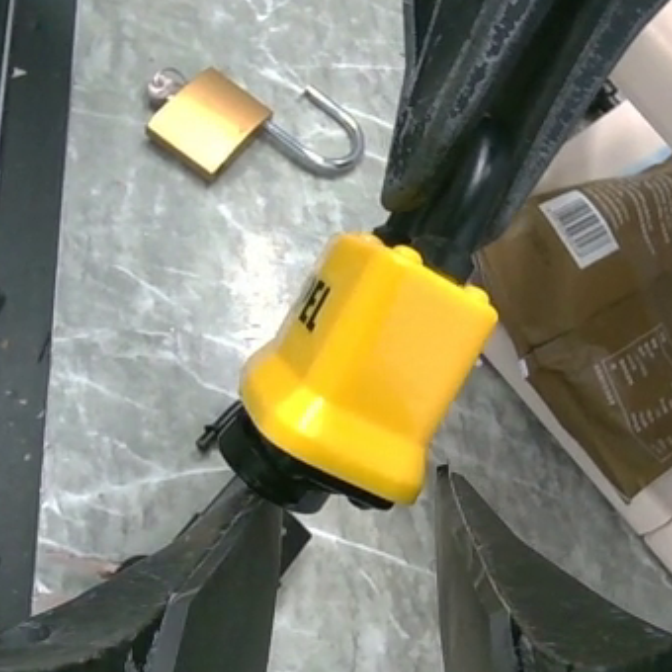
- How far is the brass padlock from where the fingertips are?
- 0.397 meters away.
